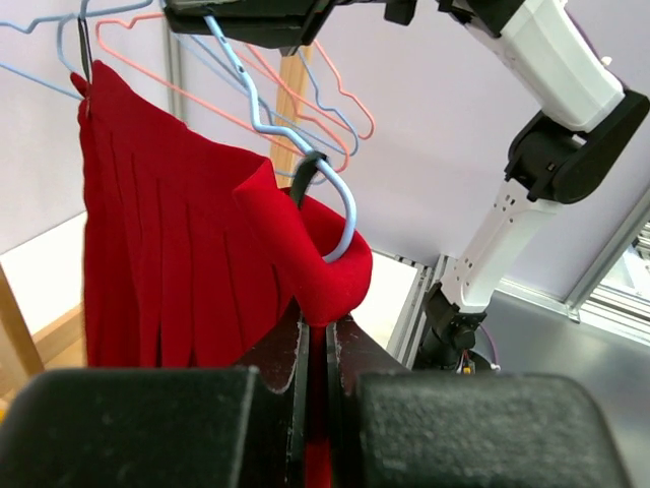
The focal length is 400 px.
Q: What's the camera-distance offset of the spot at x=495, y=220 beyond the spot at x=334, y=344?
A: 0.418 m
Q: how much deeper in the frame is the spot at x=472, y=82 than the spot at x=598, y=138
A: 0.328 m
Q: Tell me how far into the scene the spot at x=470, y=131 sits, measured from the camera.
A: 0.767 m
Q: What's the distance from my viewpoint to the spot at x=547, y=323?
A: 0.809 m
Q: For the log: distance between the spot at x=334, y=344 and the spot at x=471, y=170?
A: 0.794 m
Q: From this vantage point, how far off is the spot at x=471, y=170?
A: 0.807 m
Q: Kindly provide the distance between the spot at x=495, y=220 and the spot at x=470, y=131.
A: 0.326 m
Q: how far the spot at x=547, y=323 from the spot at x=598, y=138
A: 0.529 m
